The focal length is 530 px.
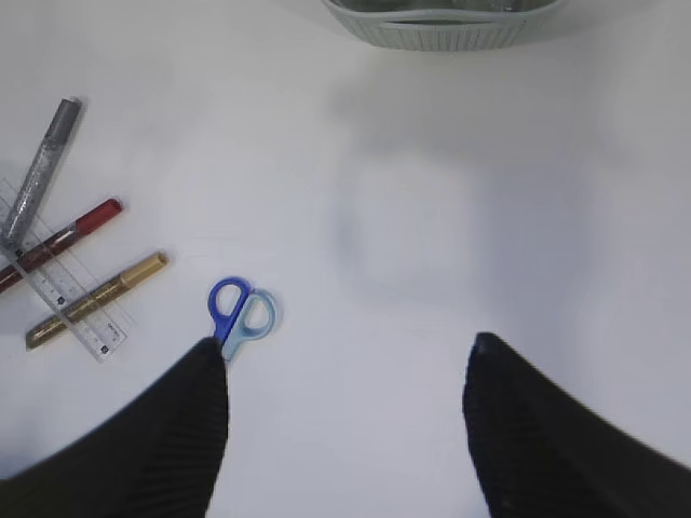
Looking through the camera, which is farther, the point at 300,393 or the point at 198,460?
the point at 300,393

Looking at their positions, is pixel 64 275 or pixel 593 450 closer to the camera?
pixel 593 450

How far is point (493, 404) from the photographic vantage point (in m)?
0.10

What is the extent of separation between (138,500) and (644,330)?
0.34 metres

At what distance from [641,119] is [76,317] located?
1.368 feet

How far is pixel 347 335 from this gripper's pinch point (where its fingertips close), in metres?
0.26

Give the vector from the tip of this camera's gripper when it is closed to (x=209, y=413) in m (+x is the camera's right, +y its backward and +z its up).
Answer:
(-0.026, 0.017, -0.009)

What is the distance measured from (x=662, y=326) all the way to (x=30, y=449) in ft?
1.53

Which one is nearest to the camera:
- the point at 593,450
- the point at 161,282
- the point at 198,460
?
the point at 593,450

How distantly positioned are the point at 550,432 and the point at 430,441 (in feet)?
1.00

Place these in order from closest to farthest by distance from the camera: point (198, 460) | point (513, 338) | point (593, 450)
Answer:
point (593, 450)
point (198, 460)
point (513, 338)

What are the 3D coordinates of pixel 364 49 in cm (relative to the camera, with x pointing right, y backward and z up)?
(1.2, -37.1, 13.2)

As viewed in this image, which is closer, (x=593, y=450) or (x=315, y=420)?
(x=593, y=450)

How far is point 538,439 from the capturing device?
0.264 ft

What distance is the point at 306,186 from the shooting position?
0.38 m

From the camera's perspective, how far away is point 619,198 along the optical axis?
0.34 m

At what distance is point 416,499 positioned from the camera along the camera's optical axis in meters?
0.36

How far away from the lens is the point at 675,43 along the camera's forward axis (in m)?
0.34

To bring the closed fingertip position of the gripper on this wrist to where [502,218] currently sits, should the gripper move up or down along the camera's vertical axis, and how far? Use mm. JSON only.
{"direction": "up", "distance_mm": 39}

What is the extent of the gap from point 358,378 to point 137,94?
268 mm

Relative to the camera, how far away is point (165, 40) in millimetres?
399

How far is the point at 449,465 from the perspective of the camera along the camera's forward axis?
358 millimetres

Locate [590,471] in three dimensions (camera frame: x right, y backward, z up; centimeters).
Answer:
(3.1, -6.9, -3.0)

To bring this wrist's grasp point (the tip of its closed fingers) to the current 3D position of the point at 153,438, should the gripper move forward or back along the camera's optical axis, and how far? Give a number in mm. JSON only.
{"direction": "back", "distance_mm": 42}

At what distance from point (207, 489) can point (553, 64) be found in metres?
0.34

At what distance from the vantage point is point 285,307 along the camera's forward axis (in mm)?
381

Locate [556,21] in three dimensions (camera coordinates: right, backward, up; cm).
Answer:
(13.6, -34.8, 14.2)
